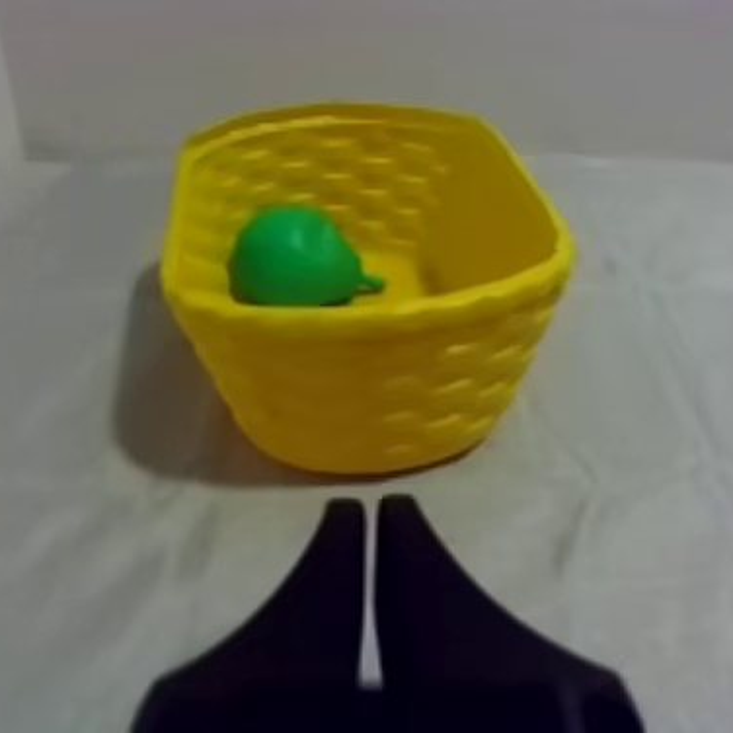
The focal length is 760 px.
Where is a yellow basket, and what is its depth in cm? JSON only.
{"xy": [359, 390], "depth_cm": 32.7}
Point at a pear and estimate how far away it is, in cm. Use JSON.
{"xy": [297, 258], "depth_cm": 41.4}
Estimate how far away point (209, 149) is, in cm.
44.7
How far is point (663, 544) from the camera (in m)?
0.336
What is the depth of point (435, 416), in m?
0.351
